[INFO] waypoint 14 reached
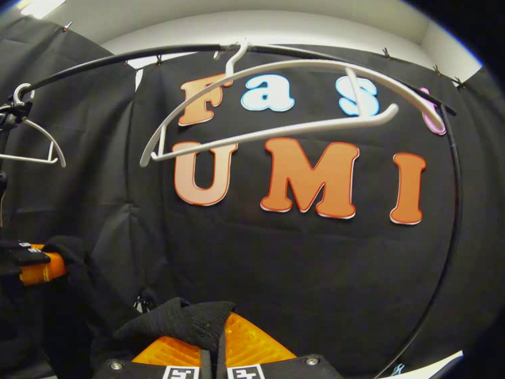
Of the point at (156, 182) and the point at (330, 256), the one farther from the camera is the point at (156, 182).
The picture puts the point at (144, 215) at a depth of 98.9 centimetres.
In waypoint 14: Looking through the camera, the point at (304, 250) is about 79.6 centimetres away.
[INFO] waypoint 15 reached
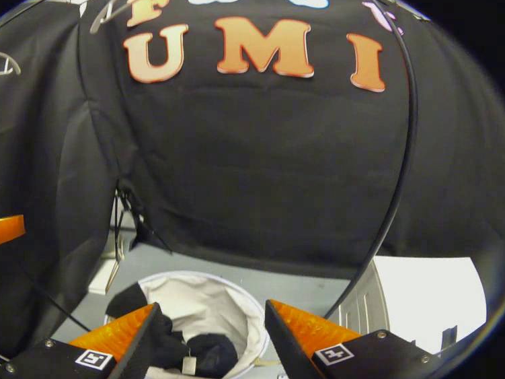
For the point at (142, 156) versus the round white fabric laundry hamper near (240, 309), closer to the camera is the round white fabric laundry hamper near (240, 309).
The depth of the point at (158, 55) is 70.5 centimetres.
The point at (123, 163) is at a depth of 99.4 centimetres.
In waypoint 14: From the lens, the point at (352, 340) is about 66.2 centimetres away.
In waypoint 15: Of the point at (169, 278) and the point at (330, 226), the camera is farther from the point at (330, 226).
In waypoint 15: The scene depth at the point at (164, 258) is 113.8 centimetres.
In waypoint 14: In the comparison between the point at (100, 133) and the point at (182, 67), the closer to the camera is the point at (100, 133).
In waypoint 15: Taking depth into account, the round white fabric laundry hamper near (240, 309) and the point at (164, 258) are 77.9 centimetres apart.
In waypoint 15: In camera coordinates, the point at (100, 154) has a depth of 89.6 centimetres.
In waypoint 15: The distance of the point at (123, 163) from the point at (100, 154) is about 14.6 centimetres.
